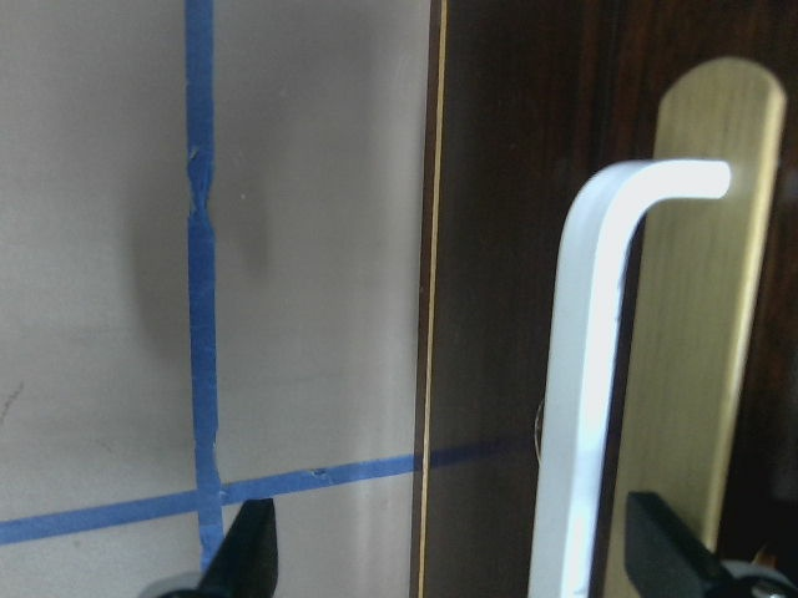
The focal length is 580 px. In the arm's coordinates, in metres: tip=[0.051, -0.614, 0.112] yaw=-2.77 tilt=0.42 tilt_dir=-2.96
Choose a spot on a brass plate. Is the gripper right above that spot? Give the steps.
Brass plate: at (710, 310)
Spot straight below the gripper: (328, 382)
Offset right in the picture ≈ 0.041 m
Offset up in the picture ≈ 0.060 m
Picture right, in the arm's axes = (cos(yaw), sin(yaw)) = (cos(-2.77), sin(-2.77)) = (-0.932, -0.363)
Picture up, in the arm's axes = (-sin(yaw), cos(yaw)) = (0.363, -0.932)
Move = offset right * picture right + offset up * picture up = 0.041 * (-0.932, -0.363) + 0.060 * (0.363, -0.932) = (-0.016, -0.071) m
New position = tip + move = (0.051, -0.614) + (-0.016, -0.071) = (0.035, -0.685) m
Distance to move = sqrt((-0.016)^2 + (-0.071)^2) = 0.073 m
Lined up (within 0.02 m)? 0.073 >= 0.02, so no
